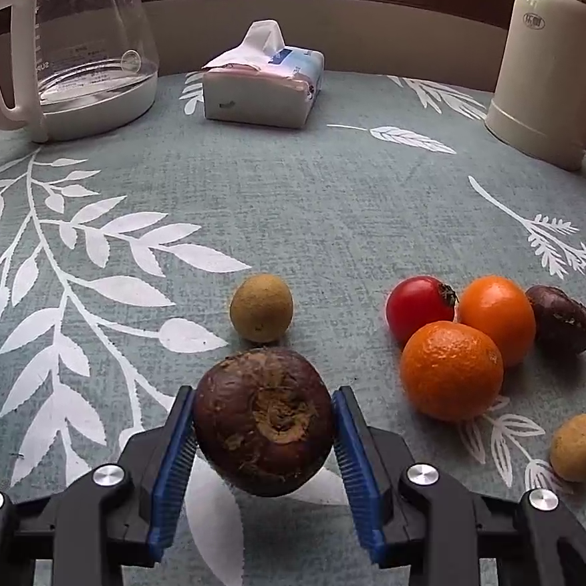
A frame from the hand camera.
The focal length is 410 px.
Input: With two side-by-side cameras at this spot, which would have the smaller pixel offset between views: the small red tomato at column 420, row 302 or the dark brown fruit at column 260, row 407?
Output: the small red tomato
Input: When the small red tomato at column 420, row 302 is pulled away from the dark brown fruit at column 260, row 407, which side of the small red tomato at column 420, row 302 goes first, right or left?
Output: right
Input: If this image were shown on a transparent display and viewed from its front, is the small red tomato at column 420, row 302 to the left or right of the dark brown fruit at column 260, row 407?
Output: right
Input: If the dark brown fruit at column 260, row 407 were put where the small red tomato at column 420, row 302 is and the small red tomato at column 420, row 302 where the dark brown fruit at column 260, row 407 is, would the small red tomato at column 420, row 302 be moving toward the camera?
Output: yes
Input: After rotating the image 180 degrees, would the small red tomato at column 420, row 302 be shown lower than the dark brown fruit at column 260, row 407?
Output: yes
